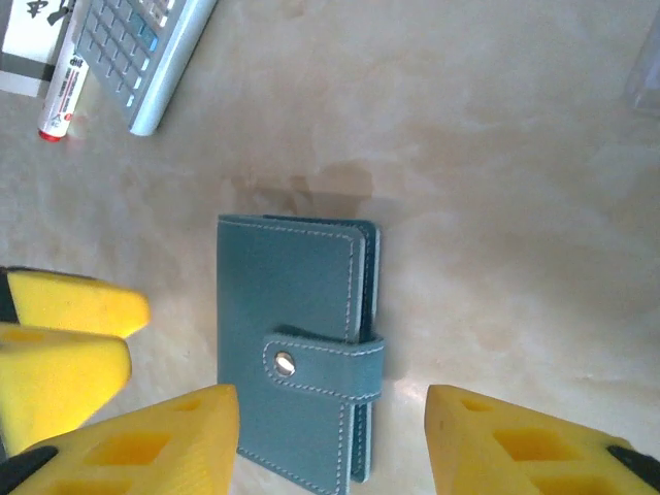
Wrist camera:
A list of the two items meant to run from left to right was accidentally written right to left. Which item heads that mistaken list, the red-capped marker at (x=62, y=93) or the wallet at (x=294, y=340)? the wallet
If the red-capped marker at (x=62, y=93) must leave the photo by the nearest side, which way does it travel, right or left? left
